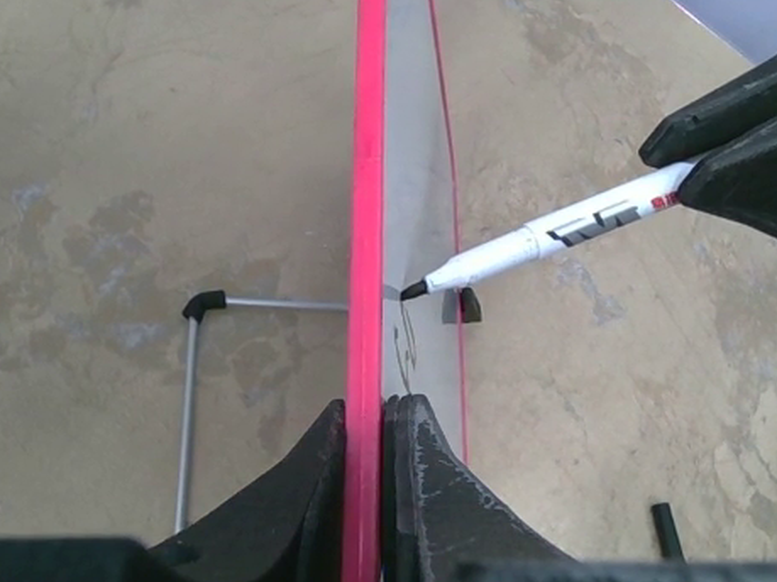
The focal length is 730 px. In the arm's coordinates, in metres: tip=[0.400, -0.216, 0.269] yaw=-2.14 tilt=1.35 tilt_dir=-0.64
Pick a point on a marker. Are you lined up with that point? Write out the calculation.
Marker: pixel (644, 197)
Where the gripper would land if lowered vertically: (253, 570)
Error right in the picture ≈ 0.064 m
Error up in the picture ≈ 0.058 m
Picture right, in the arm's axes = (cos(yaw), sin(yaw)) = (cos(-2.14), sin(-2.14)) = (-0.539, -0.842)
Picture up, in the arm's axes = (-sin(yaw), cos(yaw)) = (0.842, -0.539)
Move = error right * picture right + error up * picture up = 0.064 * (-0.539, -0.842) + 0.058 * (0.842, -0.539) = (0.014, -0.085) m
Goal = tip + move = (0.400, -0.216) + (0.014, -0.085) = (0.414, -0.301) m
Distance to move = sqrt(0.014^2 + (-0.085)^2) = 0.086 m
Lined up (within 0.02 m)? 0.086 >= 0.02, so no
